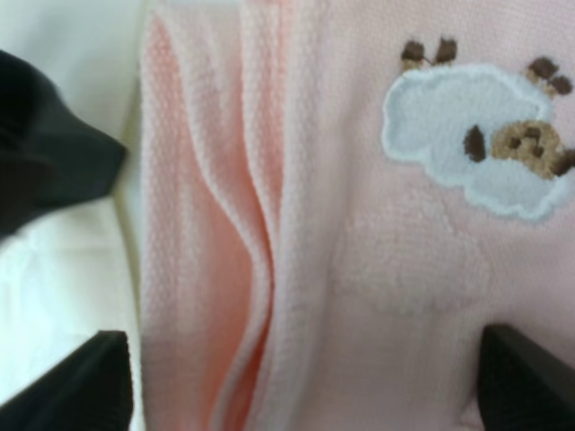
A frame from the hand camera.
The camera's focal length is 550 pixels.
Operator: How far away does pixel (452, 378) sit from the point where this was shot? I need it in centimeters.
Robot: 12
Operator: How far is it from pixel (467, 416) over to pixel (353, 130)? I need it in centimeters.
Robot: 7
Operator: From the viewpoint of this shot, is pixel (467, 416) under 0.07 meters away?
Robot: no
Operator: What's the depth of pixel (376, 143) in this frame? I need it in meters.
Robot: 0.12
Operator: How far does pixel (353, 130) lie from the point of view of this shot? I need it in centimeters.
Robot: 11
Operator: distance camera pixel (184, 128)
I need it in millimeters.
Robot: 114
